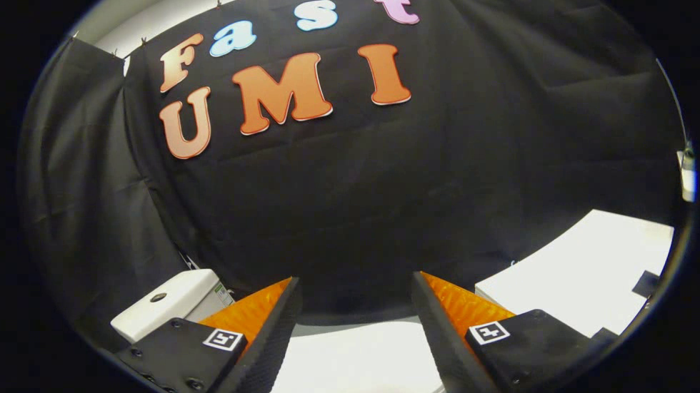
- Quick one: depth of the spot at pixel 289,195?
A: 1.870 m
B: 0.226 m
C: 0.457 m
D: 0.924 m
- D
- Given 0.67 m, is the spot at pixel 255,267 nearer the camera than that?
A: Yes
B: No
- B
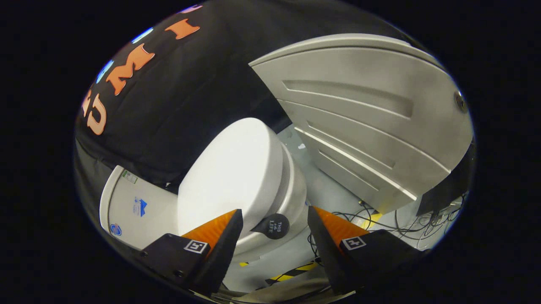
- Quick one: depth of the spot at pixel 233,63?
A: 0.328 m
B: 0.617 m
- B
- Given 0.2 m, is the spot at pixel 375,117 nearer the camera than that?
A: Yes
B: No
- A
